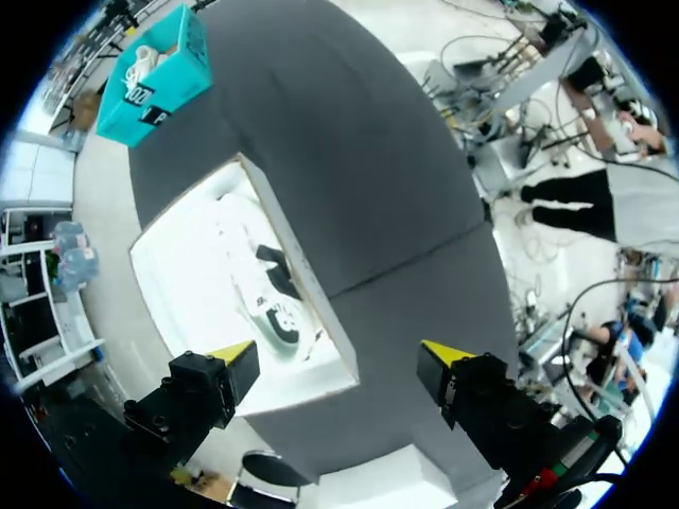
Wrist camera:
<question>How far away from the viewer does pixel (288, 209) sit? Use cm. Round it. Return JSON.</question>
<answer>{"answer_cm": 37}</answer>
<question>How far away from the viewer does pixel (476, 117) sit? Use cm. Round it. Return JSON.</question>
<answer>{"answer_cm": 89}</answer>
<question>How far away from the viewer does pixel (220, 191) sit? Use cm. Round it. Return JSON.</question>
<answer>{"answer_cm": 32}</answer>
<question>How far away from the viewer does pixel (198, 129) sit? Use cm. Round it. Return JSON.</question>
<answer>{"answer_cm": 35}</answer>
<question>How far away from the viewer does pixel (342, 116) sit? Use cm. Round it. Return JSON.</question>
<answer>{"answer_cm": 35}</answer>
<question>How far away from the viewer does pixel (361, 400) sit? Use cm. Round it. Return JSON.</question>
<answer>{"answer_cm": 41}</answer>
